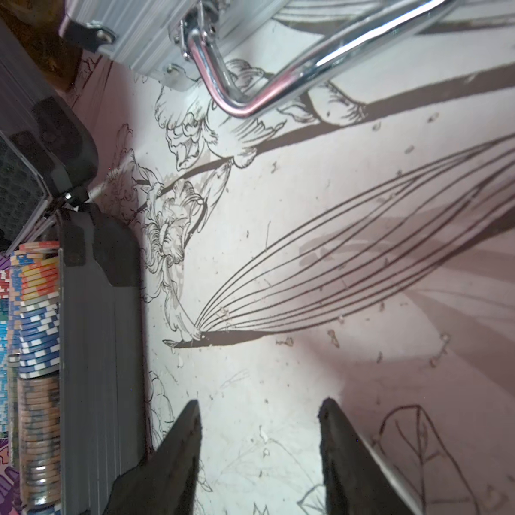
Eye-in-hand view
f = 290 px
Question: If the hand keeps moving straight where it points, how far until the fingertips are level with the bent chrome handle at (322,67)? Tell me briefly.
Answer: Estimated 51 mm.

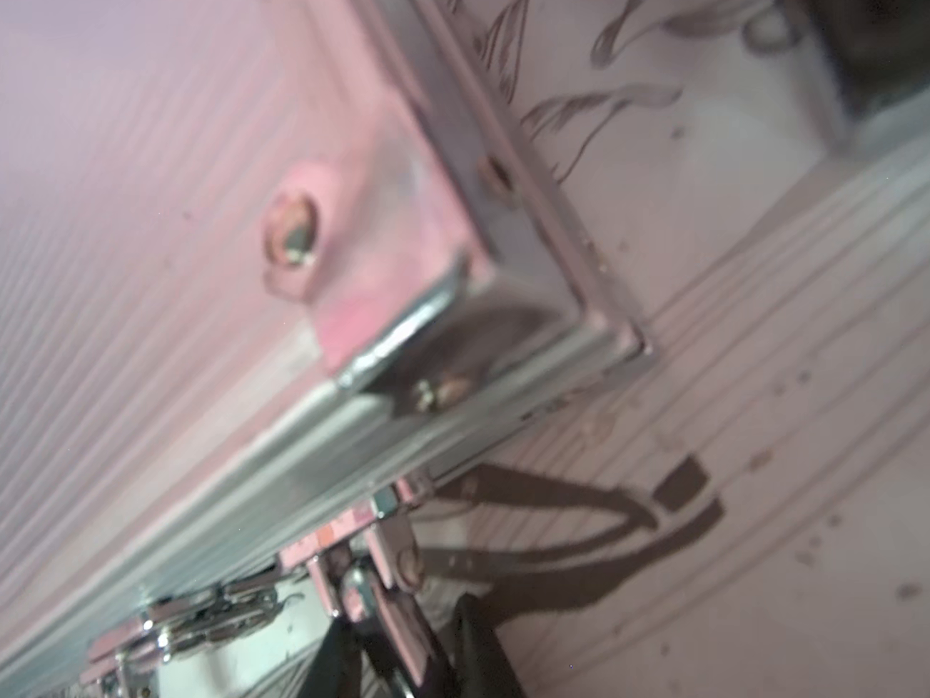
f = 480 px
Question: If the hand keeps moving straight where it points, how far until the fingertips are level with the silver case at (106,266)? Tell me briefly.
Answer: Estimated 12 mm.

